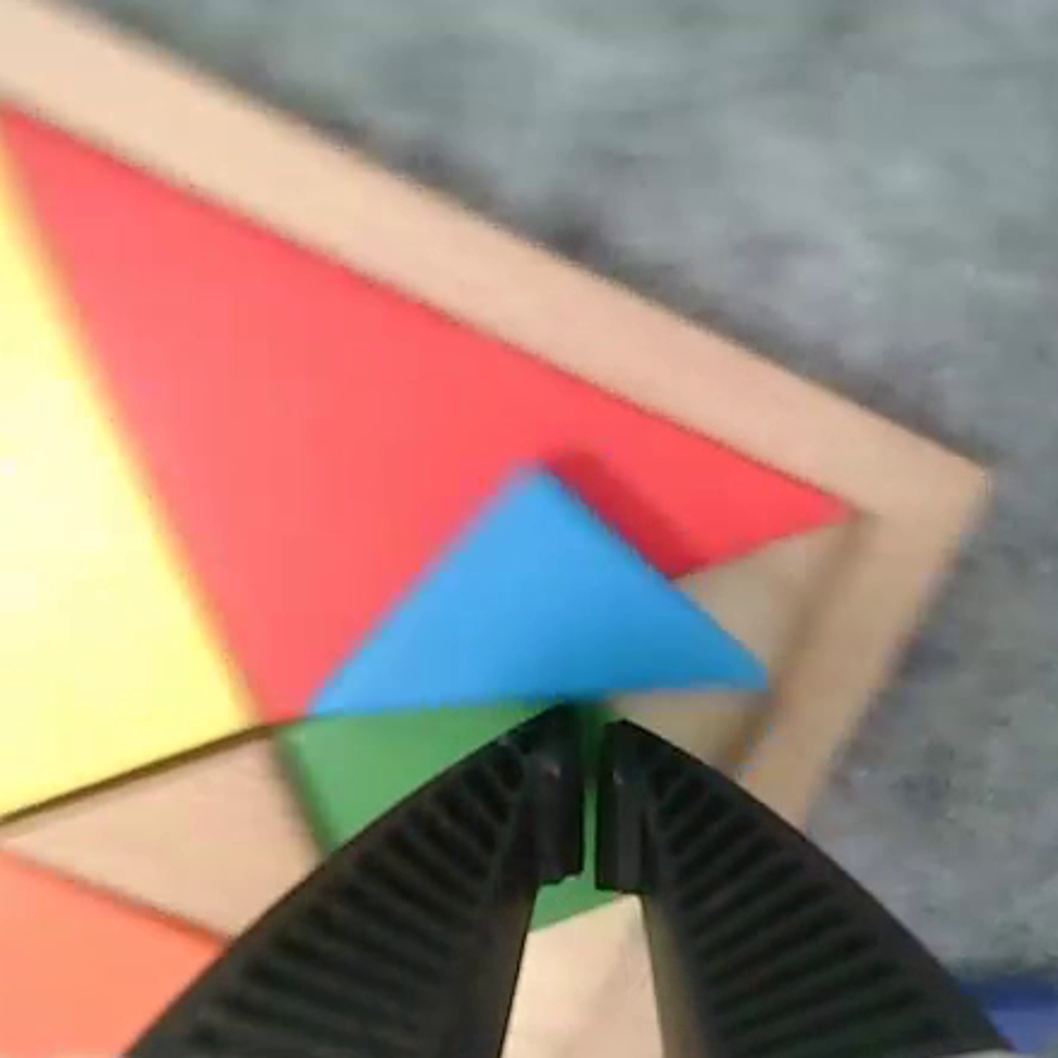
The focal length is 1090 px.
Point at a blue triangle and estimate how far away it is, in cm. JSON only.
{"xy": [532, 609], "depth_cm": 12.3}
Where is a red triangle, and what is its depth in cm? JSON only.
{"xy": [340, 405], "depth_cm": 11.9}
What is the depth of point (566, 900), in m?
0.13
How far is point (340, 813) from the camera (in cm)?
13.2
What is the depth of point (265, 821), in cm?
13.4
